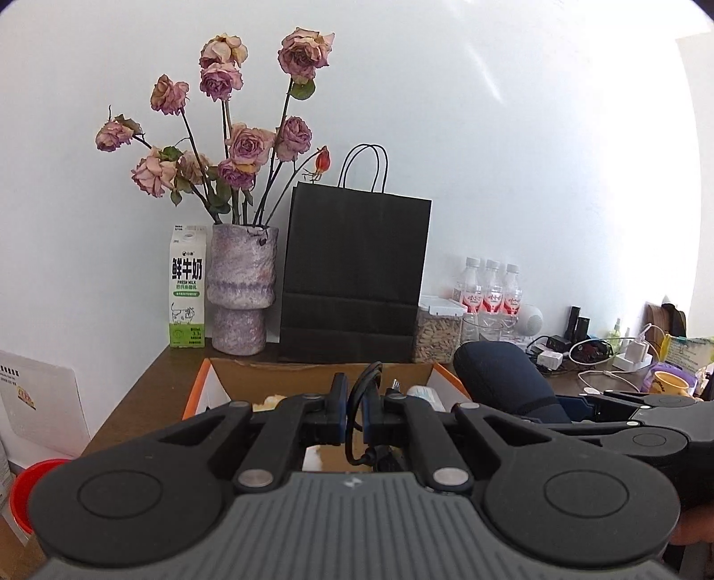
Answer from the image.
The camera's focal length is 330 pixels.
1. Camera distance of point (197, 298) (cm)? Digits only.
57.8
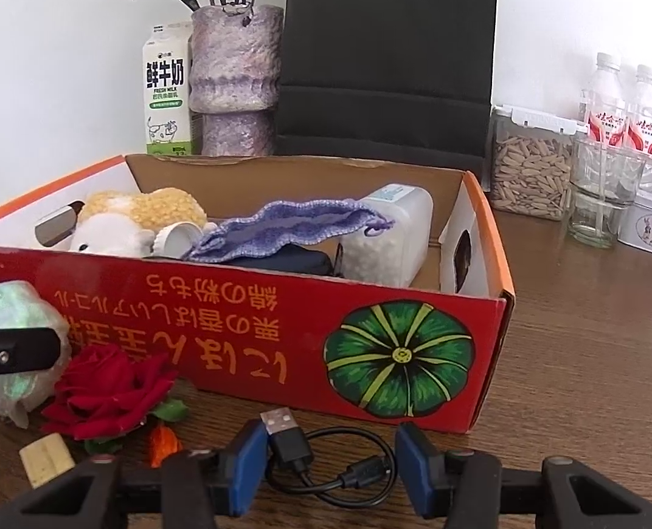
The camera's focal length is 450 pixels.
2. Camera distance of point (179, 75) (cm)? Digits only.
58.6
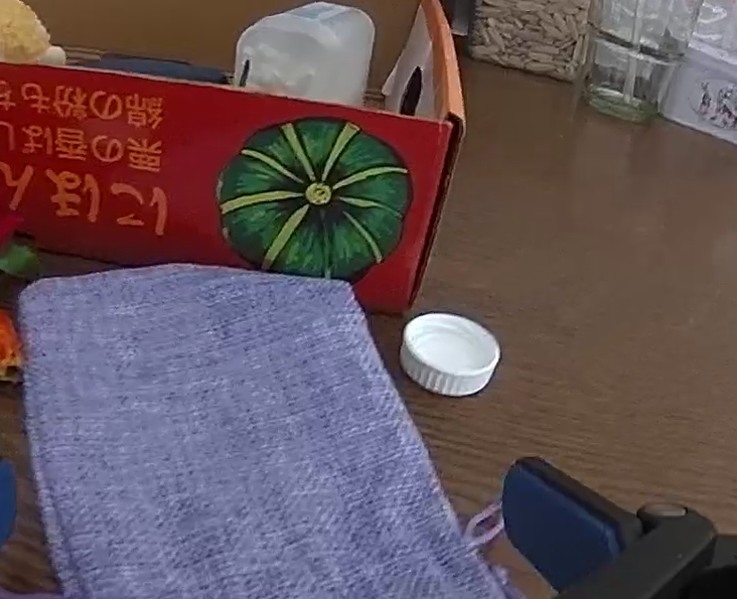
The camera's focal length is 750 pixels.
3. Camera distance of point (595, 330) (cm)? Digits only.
27.2
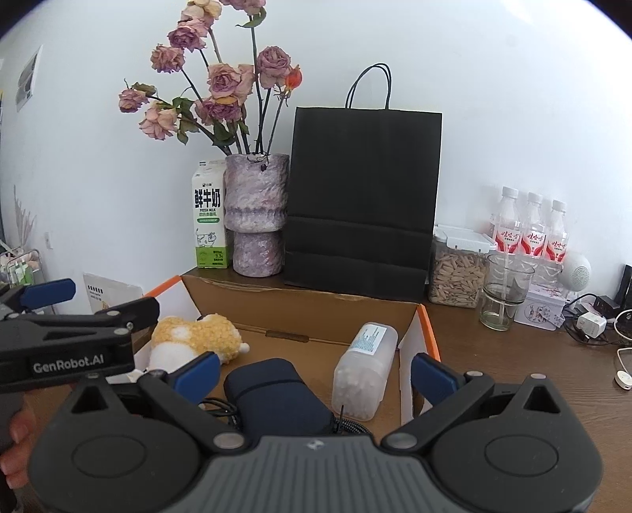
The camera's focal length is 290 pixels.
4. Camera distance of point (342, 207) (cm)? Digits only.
48.2
